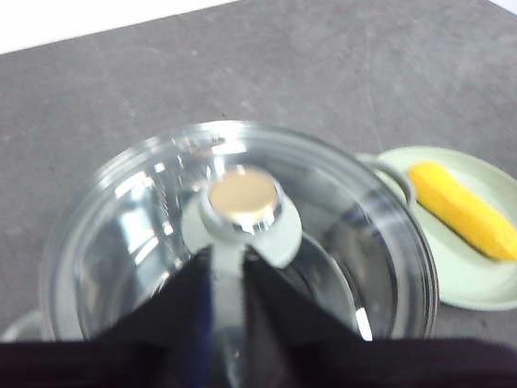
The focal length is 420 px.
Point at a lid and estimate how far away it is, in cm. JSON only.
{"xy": [227, 185], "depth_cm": 23.6}
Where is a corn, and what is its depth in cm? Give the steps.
Pixel: (460, 208)
Opposite edges: (453, 229), (479, 197)
Size in pixels = √((479 − 453)² + (229 − 197)²) = 41 px
Actual size ≈ 4.2 cm
Distance from the camera = focal length × actual size ÷ size in pixels = 420 × 4.2 ÷ 41 = 43.0 cm
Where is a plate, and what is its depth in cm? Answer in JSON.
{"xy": [475, 281], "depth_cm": 40.5}
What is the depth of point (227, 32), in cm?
72.4
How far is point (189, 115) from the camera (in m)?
0.575
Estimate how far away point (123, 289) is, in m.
0.312
